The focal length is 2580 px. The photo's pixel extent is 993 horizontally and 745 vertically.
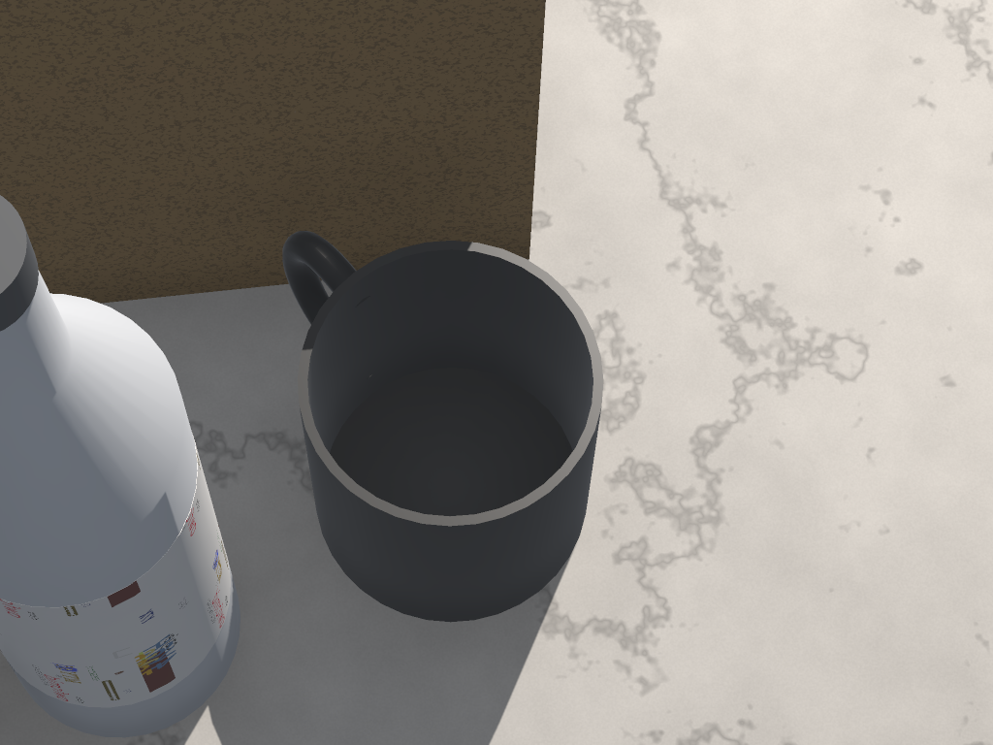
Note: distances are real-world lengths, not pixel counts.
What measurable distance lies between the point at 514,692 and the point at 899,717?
12.5 centimetres

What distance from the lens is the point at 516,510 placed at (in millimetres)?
752

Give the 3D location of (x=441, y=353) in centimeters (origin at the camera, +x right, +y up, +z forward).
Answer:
(-1.8, 0.6, 86.1)

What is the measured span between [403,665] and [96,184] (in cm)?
18.4

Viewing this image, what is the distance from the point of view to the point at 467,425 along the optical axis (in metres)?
0.866

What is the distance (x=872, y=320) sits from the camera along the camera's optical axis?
2.908 feet

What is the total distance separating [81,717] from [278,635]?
0.234 feet

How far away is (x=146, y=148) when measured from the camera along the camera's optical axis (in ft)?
2.563

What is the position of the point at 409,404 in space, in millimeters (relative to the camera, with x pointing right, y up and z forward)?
(-29, -11, 868)

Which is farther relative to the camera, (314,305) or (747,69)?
(747,69)

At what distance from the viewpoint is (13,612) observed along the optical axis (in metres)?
0.701

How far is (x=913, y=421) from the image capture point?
0.873m

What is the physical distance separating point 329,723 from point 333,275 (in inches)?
5.83

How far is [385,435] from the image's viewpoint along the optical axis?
0.864 metres

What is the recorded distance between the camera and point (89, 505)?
0.647 m

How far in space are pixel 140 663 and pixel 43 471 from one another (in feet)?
0.455

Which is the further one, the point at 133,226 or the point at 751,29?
the point at 751,29

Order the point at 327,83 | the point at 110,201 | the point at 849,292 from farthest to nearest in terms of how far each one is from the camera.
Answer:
the point at 849,292 > the point at 110,201 > the point at 327,83

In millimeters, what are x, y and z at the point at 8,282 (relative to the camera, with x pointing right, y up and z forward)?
(-106, 19, 560)

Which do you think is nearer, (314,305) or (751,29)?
(314,305)

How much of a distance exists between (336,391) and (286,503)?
50 millimetres

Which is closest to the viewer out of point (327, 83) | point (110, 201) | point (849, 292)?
point (327, 83)

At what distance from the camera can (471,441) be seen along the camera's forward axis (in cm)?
86.4
